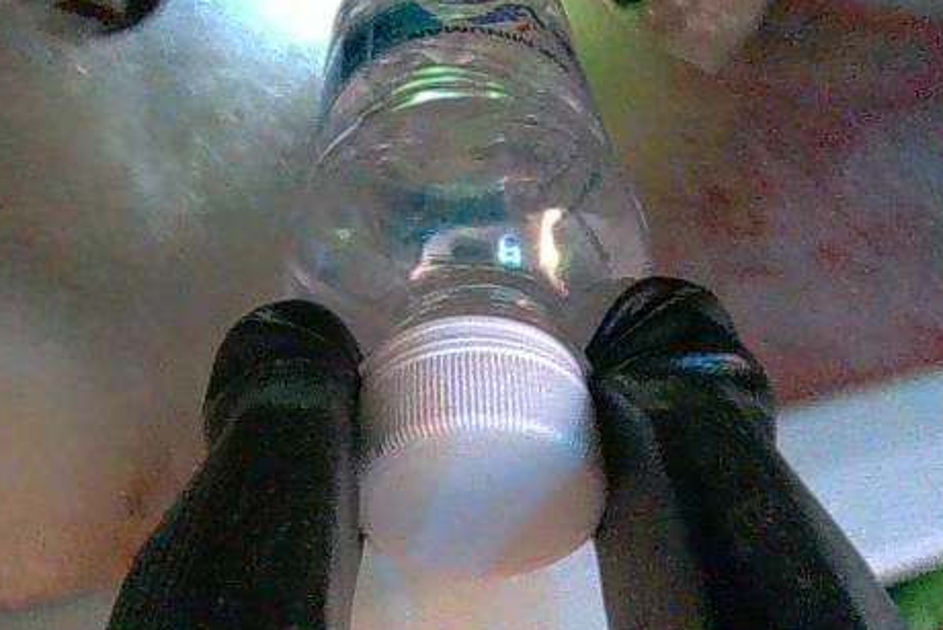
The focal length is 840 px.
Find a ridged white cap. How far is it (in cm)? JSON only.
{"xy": [480, 470], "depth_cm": 8.4}
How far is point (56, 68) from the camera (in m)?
0.253
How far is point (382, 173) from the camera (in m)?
0.131
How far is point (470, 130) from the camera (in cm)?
13.3
